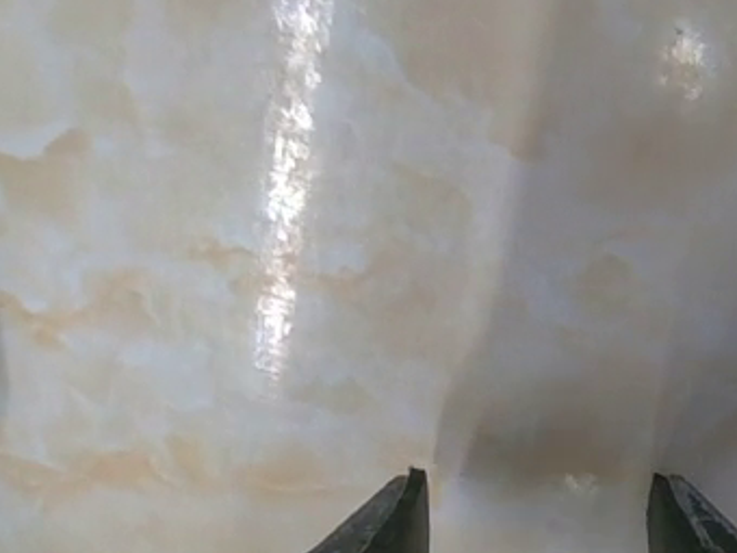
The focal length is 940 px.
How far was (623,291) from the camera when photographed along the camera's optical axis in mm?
136

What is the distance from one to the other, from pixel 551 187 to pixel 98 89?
7.6 centimetres

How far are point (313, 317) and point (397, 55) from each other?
0.045 metres

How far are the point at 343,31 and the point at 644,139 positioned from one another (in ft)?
0.154

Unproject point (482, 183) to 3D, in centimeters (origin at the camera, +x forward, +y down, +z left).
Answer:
(14.1, -1.4, -1.7)

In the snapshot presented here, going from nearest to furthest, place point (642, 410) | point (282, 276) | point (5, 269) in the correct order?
point (642, 410) → point (282, 276) → point (5, 269)

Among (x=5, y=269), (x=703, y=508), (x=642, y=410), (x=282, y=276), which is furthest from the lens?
(x=5, y=269)

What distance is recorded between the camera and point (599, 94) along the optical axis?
0.427 feet

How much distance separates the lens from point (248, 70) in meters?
0.153

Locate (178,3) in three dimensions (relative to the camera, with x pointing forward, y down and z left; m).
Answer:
(0.154, -0.041, 0.027)

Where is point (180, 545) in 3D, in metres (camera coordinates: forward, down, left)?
(0.189, 0.052, 0.035)

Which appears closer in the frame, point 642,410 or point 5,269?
point 642,410

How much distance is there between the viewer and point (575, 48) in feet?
0.426

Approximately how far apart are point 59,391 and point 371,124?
84mm

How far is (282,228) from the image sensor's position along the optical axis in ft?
0.518

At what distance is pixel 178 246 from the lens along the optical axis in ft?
0.550

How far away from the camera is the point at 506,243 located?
142 mm

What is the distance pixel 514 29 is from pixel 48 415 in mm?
117

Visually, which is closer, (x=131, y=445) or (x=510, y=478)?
(x=510, y=478)

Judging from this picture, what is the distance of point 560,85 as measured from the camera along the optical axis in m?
0.132

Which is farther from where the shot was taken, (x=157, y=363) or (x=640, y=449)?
(x=157, y=363)

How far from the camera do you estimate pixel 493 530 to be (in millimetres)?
158

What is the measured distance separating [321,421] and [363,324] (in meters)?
0.021
